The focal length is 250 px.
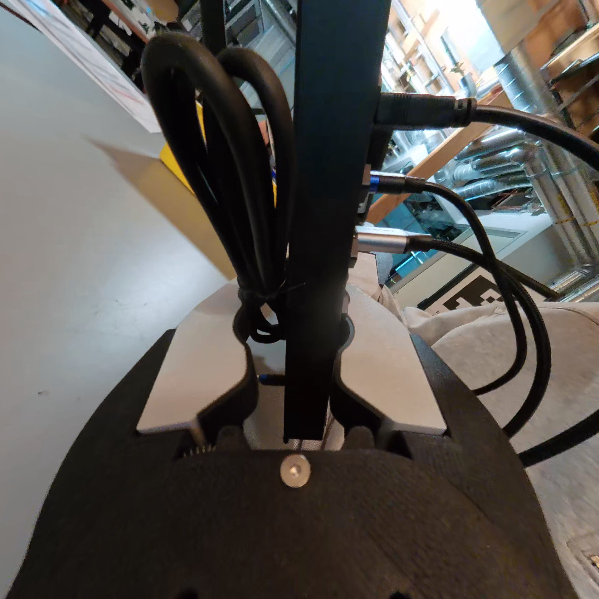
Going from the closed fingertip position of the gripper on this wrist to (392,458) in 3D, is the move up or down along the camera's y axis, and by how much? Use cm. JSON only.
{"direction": "down", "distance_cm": 4.2}

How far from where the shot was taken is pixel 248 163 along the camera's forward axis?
0.060 m

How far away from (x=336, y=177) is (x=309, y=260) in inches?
1.01

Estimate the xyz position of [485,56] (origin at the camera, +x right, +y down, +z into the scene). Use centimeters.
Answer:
(147.5, -192.7, 199.2)

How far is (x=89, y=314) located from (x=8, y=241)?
5.6 cm

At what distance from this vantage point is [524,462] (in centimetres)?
21.8

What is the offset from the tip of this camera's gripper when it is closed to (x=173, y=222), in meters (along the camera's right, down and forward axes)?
(-0.151, -0.084, 0.160)

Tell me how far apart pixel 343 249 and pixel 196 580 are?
7.7 cm

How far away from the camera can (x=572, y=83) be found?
2.223 m

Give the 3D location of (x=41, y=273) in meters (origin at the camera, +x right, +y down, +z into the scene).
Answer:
(-0.146, -0.015, 0.142)

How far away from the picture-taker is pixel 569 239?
236.9 cm

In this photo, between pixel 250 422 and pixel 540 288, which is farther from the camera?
pixel 540 288

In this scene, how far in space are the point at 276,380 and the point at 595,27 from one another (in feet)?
11.568

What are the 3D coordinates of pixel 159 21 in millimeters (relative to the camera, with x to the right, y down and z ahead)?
(-1088, -2171, 1959)

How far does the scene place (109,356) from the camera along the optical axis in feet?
0.464

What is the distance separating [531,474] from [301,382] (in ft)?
0.854

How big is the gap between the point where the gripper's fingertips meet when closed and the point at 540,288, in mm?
902

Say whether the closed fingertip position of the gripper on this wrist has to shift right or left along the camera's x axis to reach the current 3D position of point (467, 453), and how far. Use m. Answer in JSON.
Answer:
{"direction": "right", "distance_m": 0.039}

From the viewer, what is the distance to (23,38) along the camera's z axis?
316 mm

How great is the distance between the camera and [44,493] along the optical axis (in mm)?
91

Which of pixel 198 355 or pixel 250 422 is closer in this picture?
pixel 198 355

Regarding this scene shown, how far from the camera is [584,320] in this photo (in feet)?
0.907

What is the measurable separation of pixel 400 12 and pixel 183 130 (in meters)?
4.673

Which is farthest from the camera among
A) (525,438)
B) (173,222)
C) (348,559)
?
(173,222)

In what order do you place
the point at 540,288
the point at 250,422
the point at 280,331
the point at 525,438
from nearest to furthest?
the point at 280,331 → the point at 250,422 → the point at 525,438 → the point at 540,288

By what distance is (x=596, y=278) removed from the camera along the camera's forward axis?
2322 mm

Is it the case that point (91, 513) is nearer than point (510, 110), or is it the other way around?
point (91, 513)
